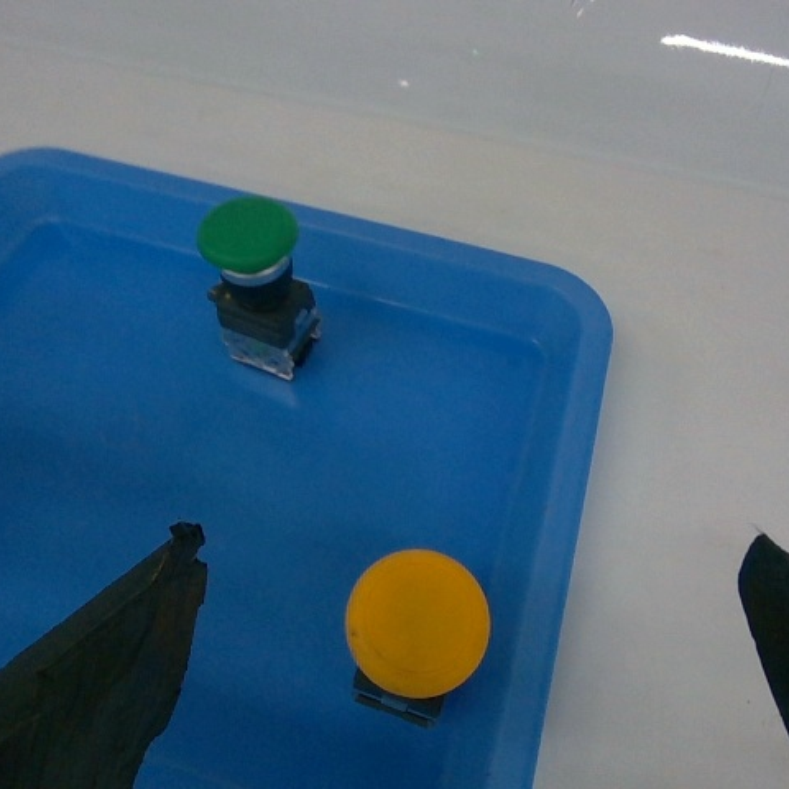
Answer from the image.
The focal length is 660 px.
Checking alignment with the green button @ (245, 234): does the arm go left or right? Left.
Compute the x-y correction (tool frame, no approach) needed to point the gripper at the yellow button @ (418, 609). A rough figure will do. Left: 1 centimetre, down: 6 centimetres.
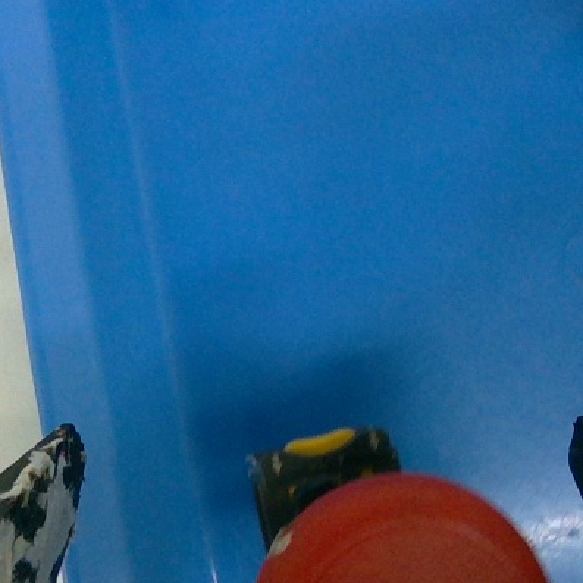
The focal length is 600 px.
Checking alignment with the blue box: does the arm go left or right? Right.
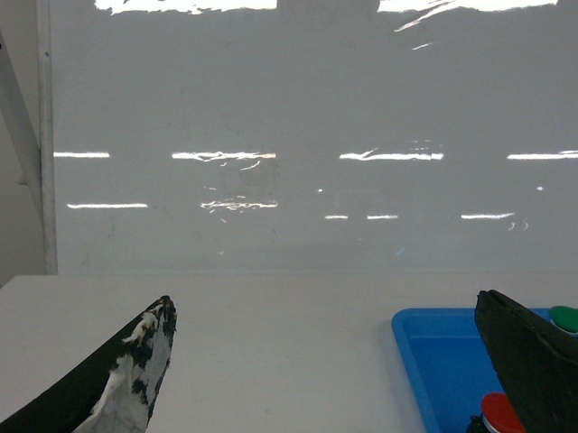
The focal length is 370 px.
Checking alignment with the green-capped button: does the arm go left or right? Right.
